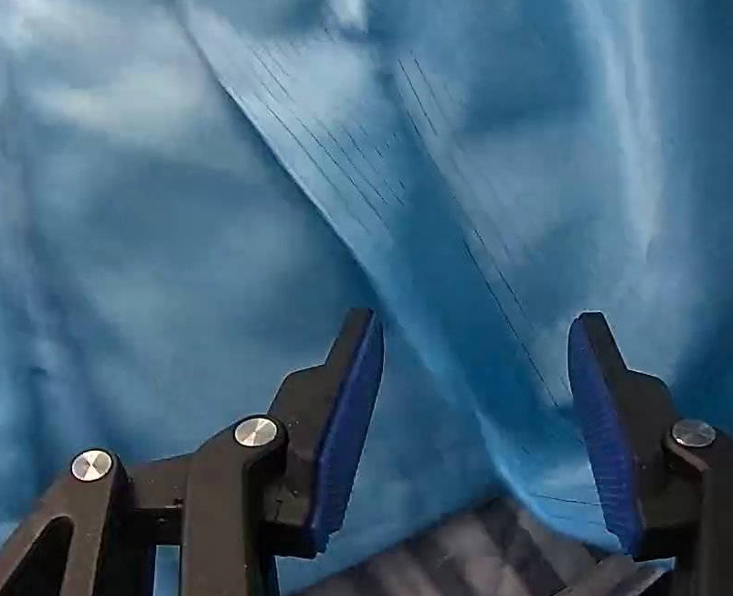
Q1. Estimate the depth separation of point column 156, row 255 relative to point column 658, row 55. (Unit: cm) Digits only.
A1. 2.7

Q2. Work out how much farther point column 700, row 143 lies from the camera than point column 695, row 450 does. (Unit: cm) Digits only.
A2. 6.4

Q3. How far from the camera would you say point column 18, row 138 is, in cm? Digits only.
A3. 16.7

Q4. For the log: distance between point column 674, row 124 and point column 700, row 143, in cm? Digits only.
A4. 0.9

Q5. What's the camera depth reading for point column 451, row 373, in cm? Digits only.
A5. 15.5

